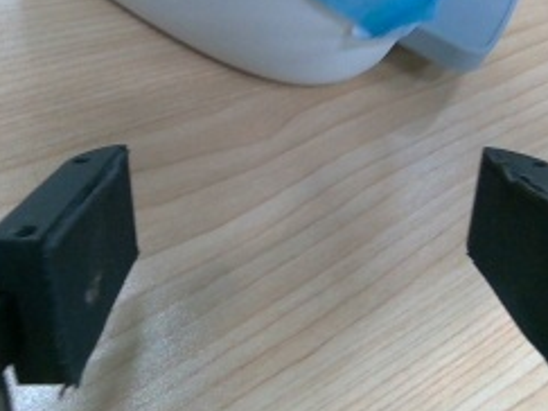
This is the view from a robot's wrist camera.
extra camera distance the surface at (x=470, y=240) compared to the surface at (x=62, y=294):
0.040 metres.
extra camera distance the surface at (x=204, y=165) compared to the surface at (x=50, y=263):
0.088 metres.
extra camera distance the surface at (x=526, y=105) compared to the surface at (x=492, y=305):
0.058 metres.
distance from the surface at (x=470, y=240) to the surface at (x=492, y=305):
0.059 metres.
